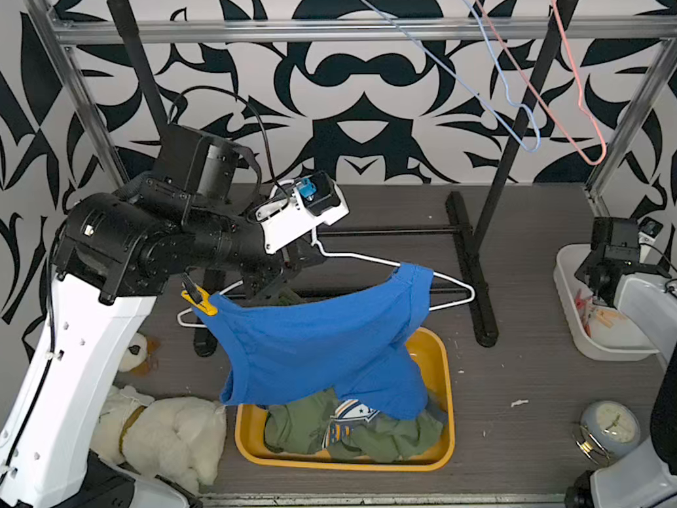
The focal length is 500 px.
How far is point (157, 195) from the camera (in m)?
0.427
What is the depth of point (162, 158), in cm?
42.3
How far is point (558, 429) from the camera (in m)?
0.859
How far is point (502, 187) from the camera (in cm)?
89.5
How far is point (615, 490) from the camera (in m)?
0.618
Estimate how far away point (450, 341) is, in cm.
97.1
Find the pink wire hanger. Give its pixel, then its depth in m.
(588, 115), 1.134 m
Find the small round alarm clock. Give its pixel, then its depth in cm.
(606, 428), 81.9 cm
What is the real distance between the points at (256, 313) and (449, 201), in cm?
69.0
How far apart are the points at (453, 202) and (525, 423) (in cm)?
50.8
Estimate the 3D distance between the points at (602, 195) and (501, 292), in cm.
47.1
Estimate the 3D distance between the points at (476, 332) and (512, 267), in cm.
17.5
